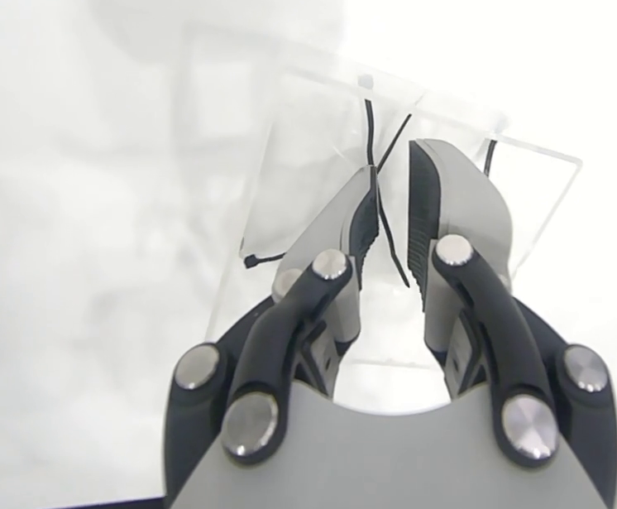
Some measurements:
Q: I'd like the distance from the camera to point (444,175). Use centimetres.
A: Approximately 8.8 cm
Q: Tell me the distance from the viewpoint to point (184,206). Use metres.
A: Approximately 0.147 m
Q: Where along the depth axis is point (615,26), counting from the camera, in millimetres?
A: Approximately 98 mm
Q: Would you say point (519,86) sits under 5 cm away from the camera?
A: Nope
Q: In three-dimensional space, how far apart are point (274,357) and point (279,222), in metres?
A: Approximately 0.083 m
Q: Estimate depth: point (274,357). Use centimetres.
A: Approximately 7.6 cm
